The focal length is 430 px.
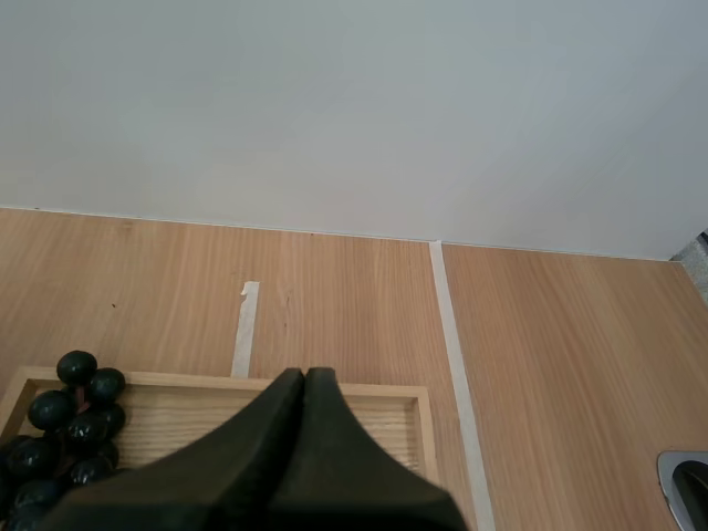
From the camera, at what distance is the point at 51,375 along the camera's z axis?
26.3 centimetres

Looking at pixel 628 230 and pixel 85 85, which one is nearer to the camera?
pixel 85 85

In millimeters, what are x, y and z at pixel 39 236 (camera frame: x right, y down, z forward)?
(-261, -28, 349)

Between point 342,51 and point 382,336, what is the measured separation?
0.206m

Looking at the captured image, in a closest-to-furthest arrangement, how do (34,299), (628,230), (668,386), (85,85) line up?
(85,85) → (34,299) → (668,386) → (628,230)

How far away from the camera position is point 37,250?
1.118 feet

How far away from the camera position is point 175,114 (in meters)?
0.294

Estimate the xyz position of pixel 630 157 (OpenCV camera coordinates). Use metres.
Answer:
(0.216, -0.089, 0.336)

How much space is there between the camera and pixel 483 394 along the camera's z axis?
0.325 m

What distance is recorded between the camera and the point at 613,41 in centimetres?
26.2

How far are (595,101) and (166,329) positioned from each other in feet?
1.142

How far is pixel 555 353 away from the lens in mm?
356

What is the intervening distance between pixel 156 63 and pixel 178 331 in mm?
183

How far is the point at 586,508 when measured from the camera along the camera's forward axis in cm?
28.6

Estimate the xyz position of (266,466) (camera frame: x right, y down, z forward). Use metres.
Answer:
(-0.014, 0.031, 0.067)

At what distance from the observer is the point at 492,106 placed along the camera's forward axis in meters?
0.296

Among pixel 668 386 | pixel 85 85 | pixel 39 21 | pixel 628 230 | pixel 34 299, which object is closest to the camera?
pixel 39 21

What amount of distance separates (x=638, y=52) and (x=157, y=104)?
0.314 m

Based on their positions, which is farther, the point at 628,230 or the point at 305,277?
the point at 628,230

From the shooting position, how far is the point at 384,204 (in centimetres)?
36.9

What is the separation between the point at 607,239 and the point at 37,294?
1.634ft

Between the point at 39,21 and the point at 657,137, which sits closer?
the point at 39,21

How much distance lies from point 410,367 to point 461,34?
0.753ft
